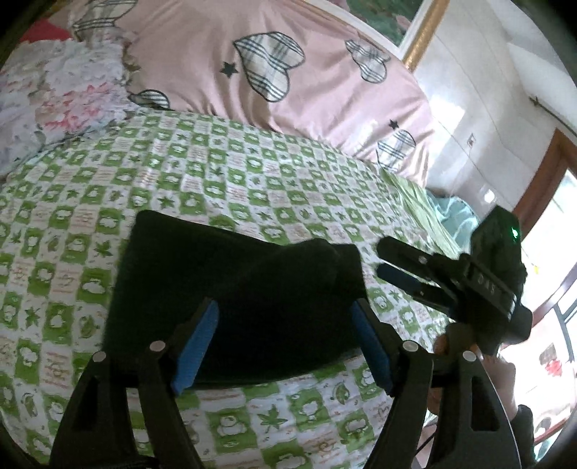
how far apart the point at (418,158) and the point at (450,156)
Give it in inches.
25.2 in
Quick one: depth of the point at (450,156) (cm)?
105.1 cm
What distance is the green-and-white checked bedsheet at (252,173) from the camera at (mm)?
398 mm
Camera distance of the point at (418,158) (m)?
0.740 m
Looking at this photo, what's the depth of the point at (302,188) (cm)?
43.3 cm
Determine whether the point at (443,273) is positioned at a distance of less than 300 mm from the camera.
yep
